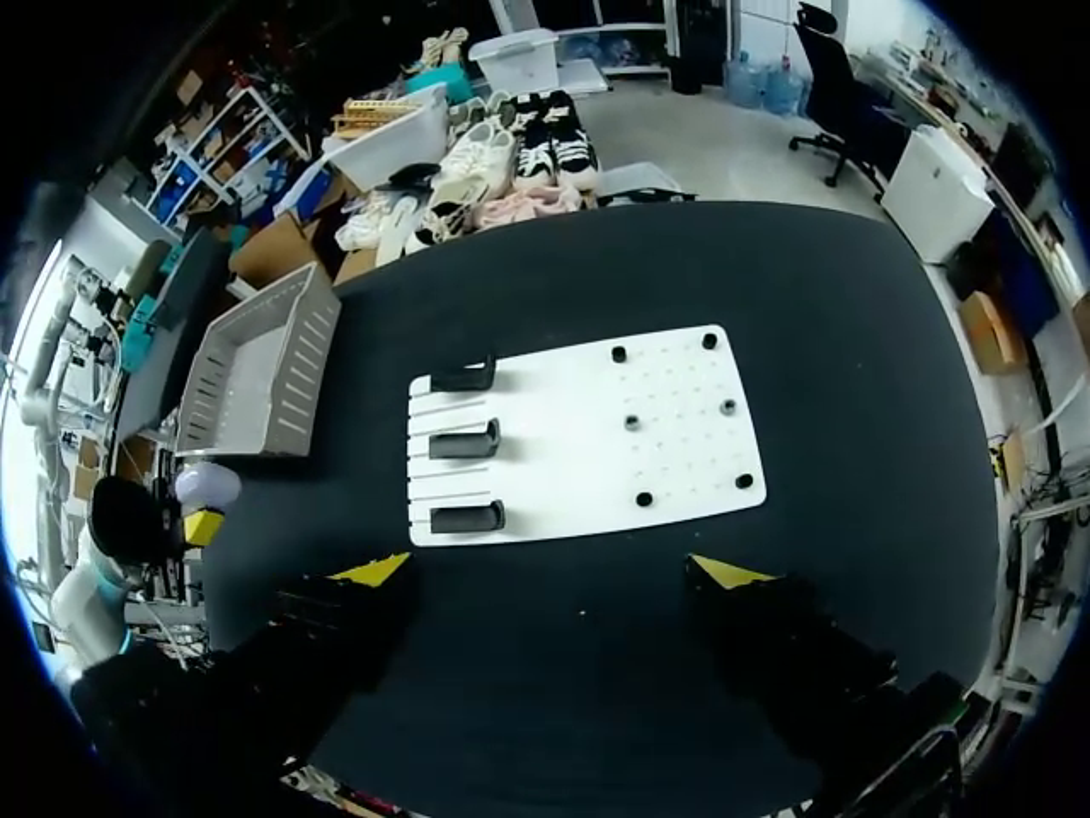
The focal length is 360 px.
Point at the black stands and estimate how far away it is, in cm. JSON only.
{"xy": [465, 443], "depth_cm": 27.9}
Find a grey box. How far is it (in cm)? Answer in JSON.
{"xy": [256, 358], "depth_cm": 44.1}
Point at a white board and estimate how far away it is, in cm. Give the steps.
Pixel: (588, 437)
Edges: (562, 348), (591, 535)
Size in pixels = sqrt((591 - 562)^2 + (535 - 348)^2) = 189 px
Real size ≈ 16.0 cm
Distance = focal length * real size / size in pixels = 360 * 16.0 / 189 = 30.5 cm
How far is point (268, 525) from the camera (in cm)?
34.2
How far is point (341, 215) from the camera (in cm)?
140.3
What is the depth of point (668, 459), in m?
0.268
